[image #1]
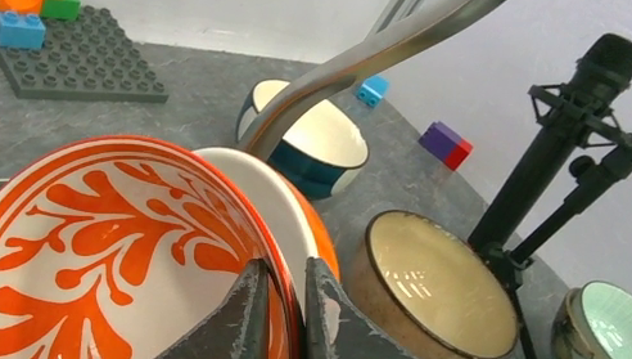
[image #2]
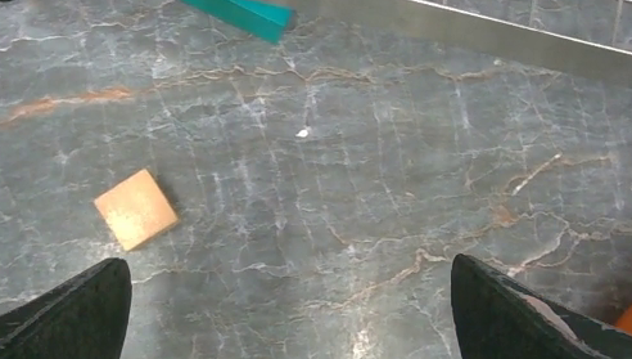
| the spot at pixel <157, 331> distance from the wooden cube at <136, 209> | 5.9 centimetres |
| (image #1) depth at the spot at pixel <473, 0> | 22.3 centimetres |
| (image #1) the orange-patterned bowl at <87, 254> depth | 17.8 centimetres |
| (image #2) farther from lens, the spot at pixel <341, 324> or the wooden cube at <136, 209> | The spot at pixel <341, 324> |
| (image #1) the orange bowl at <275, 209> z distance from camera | 19.6 centimetres |
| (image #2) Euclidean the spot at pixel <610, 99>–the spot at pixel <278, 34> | 17.6 centimetres |
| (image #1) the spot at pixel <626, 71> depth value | 49.1 centimetres |
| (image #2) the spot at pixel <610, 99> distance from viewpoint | 29.3 centimetres |
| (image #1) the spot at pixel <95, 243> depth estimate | 17.8 centimetres |
